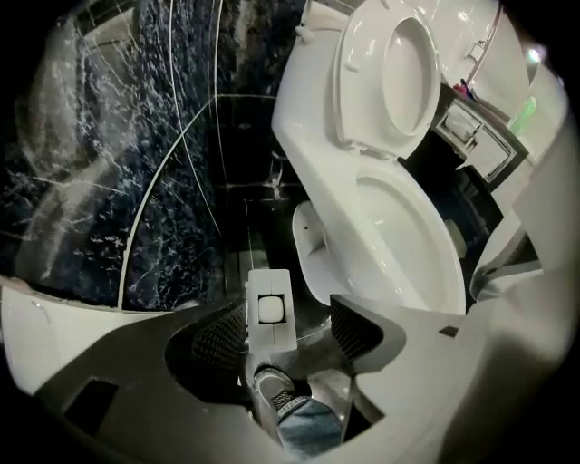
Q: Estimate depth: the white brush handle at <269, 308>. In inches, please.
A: 4.2
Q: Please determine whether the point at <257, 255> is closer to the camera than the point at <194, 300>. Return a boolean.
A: false
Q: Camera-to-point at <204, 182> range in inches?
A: 11.0
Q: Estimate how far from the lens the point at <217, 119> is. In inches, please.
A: 14.7
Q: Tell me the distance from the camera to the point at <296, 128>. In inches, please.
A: 11.4
